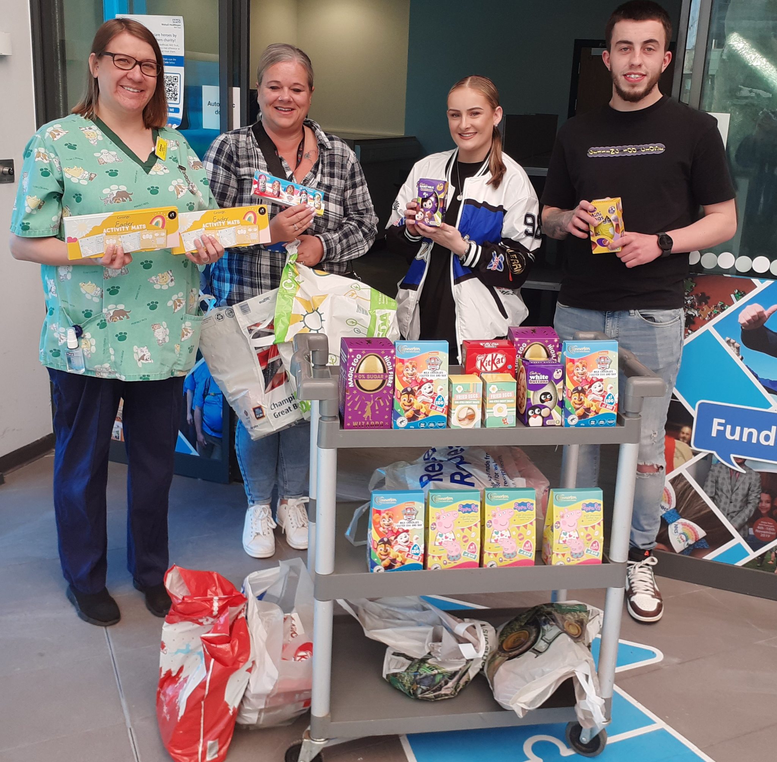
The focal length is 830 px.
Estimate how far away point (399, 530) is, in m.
1.948
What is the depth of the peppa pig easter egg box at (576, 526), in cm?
202.3
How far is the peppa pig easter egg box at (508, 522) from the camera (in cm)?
200.4
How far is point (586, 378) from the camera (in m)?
1.918
